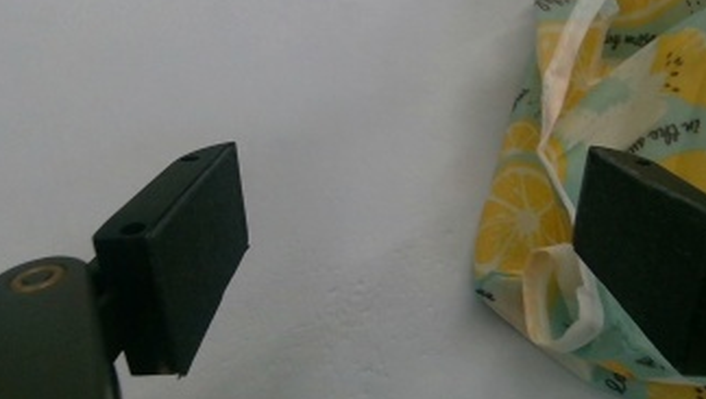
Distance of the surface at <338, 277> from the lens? approx. 15.8cm
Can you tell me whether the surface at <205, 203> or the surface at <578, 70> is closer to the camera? the surface at <205, 203>
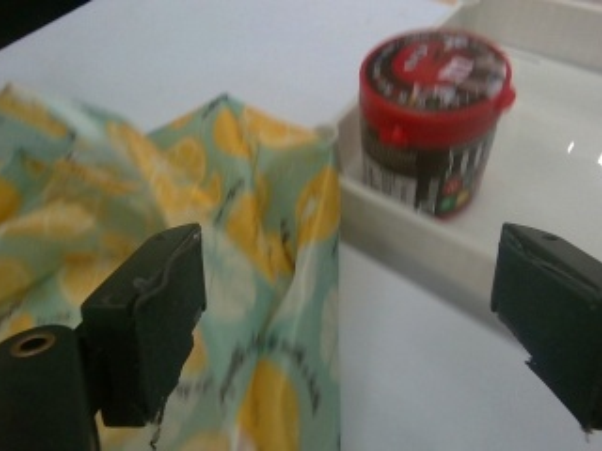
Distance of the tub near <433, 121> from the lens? approx. 16.6cm
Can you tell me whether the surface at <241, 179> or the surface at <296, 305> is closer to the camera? the surface at <296, 305>
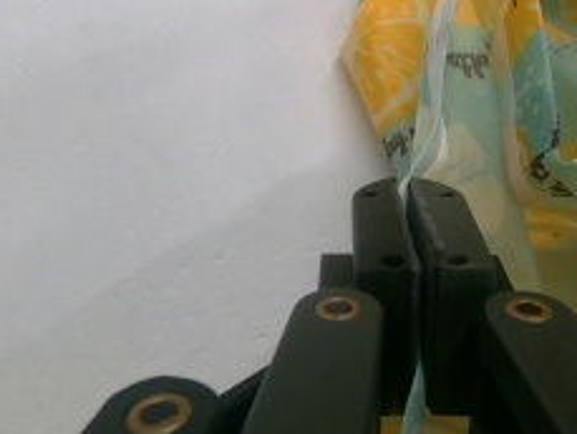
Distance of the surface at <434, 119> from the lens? approx. 11.7cm
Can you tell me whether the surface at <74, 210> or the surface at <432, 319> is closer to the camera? the surface at <432, 319>
